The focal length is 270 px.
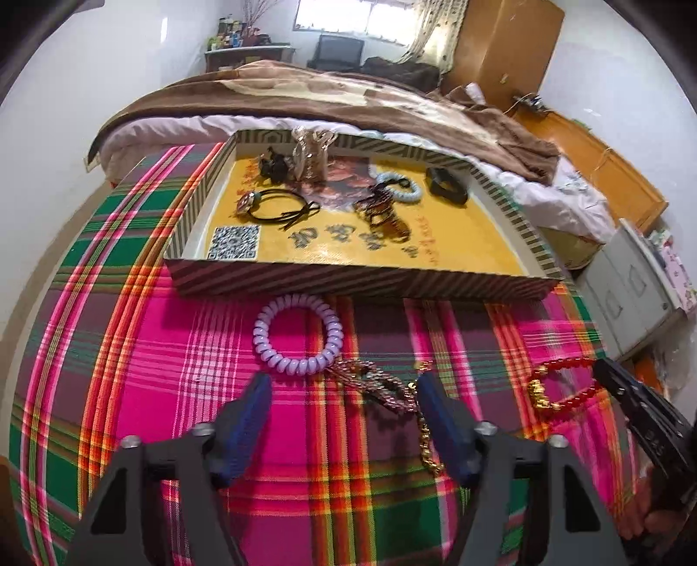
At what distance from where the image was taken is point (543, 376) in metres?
0.167

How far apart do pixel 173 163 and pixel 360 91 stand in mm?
1017

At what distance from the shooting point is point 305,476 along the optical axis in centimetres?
11.0

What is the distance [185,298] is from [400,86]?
6.697ft

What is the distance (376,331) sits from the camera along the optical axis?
16.7 cm

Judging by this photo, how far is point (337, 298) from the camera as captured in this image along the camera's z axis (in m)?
0.176

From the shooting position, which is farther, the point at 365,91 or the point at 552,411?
the point at 365,91

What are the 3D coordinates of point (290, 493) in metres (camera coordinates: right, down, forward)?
(-0.026, 0.090, 0.103)

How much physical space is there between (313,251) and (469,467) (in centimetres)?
16.8

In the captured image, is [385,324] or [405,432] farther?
[385,324]

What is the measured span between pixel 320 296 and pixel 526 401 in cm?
16.7

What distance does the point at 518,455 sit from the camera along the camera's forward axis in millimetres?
60

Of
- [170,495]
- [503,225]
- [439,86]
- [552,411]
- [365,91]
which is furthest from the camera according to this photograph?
[439,86]

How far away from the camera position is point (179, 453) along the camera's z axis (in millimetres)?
59

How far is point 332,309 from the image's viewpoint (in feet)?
0.559

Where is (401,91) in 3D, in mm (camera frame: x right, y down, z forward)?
(363, -1376, 1294)

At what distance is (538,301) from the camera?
22.0cm

